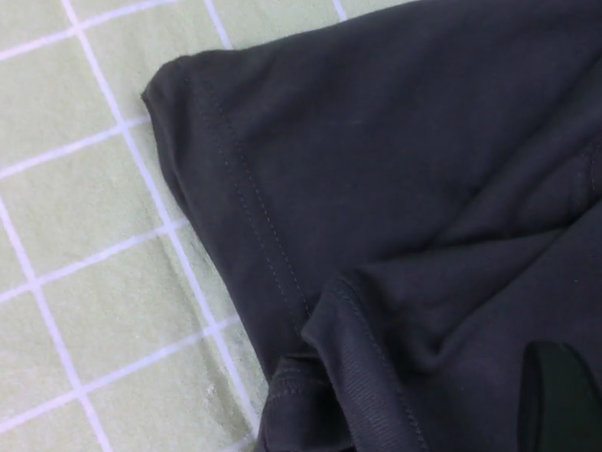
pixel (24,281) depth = 0.25 m
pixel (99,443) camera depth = 0.24 m
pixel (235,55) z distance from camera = 0.26 m
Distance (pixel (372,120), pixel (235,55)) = 0.06 m
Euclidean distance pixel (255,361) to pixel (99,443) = 0.06 m
